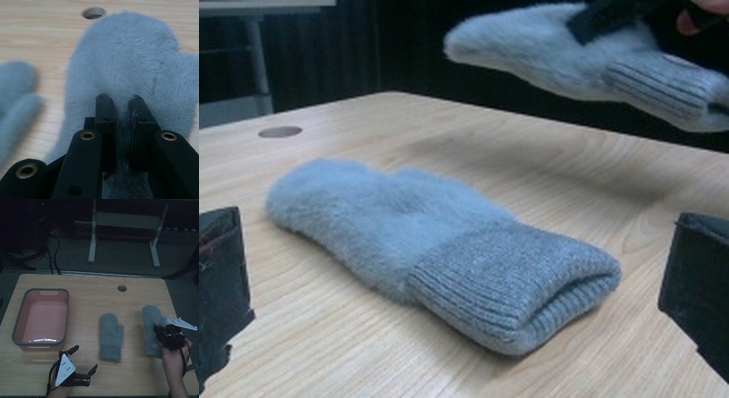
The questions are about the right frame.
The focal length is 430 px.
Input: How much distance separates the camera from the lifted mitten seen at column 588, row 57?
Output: 296 mm, roughly.
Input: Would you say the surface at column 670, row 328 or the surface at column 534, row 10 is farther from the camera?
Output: I'd go with the surface at column 534, row 10.
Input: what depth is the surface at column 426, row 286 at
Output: It's about 186 mm away.
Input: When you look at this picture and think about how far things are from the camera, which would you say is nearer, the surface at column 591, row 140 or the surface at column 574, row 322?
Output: Should be the surface at column 574, row 322.
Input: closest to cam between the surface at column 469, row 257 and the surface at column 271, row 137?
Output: It's the surface at column 469, row 257.
